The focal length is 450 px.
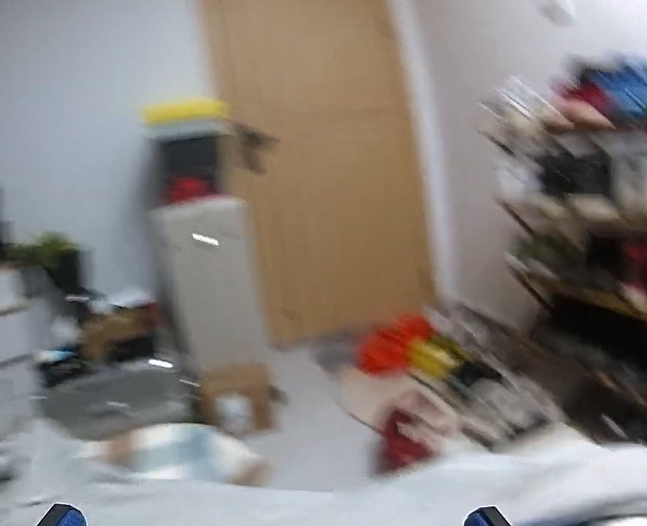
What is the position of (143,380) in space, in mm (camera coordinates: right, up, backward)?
(-506, -316, -1159)

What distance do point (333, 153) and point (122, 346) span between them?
1.192m

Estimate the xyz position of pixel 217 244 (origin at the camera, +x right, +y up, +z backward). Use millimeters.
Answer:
(-326, 65, -1374)

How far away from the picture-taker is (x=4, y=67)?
1.399 meters

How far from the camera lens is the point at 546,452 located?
1.120ft

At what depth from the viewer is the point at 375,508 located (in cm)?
33.1

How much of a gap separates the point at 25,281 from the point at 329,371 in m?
1.215

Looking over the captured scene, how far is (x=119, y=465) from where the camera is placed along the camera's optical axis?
522 millimetres

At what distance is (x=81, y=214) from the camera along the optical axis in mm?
1608

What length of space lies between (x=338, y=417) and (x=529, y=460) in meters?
1.094

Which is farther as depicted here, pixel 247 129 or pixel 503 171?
pixel 247 129

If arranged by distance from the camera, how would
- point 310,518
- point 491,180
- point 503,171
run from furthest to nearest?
point 491,180, point 503,171, point 310,518

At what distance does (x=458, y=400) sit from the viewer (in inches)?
47.68

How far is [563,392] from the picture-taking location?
3.813 feet

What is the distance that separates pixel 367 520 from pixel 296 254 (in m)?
1.644

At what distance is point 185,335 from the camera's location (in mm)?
1386

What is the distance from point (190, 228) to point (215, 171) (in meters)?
0.232

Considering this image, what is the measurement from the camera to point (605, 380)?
3.017ft

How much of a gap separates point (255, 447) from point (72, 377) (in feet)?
1.935

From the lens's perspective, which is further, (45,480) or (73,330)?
(73,330)

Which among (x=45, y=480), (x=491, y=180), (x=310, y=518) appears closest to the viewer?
(x=310, y=518)

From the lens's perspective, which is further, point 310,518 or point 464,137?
point 464,137

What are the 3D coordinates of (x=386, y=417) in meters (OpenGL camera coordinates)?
(0.167, -0.390, -1.091)
